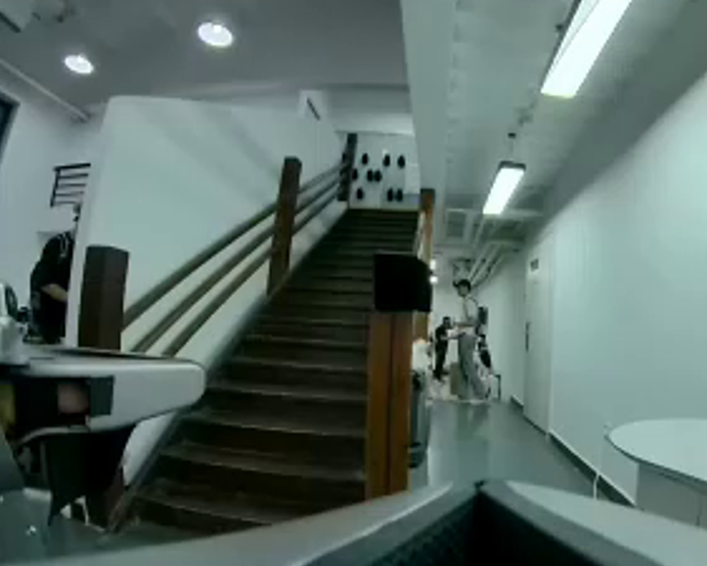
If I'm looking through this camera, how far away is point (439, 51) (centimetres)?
178.7
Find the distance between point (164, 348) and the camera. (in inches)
96.2
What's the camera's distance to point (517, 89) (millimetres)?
2279
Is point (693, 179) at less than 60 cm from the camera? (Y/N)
N.
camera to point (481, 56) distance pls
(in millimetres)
2057
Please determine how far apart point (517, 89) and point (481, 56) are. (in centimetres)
40.7
